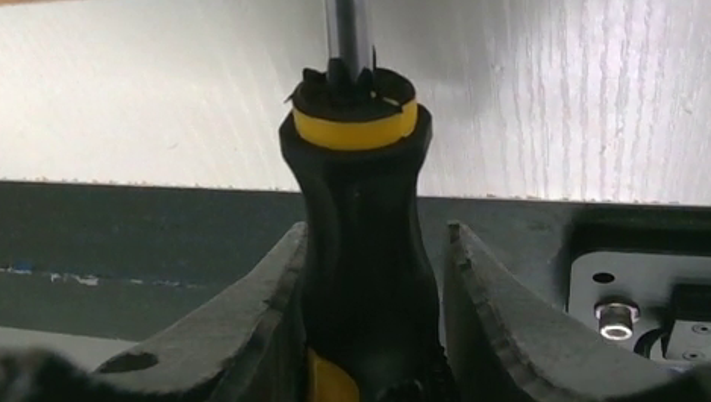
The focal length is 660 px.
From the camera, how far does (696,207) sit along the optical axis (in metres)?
0.164

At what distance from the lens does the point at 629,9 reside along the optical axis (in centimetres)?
11.9

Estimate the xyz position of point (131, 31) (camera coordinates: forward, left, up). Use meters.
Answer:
(0.152, 0.053, 0.041)

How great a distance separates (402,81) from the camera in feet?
0.345

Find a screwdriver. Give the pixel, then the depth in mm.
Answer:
[353, 182], 103 mm

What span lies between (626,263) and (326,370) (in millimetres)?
103

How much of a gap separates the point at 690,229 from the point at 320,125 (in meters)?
0.120

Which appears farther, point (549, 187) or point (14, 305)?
point (14, 305)

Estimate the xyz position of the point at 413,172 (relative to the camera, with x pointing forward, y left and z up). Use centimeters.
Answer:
(10.7, -0.9, 0.5)

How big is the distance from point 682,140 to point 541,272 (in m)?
0.073

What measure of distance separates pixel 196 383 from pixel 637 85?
0.361 ft

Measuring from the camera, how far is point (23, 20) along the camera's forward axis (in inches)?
6.16

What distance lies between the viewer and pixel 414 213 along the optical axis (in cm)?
11.1

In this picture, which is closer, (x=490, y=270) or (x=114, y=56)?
(x=490, y=270)

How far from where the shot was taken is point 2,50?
0.551ft

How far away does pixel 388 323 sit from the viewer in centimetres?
11.1

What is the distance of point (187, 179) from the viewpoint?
0.198m
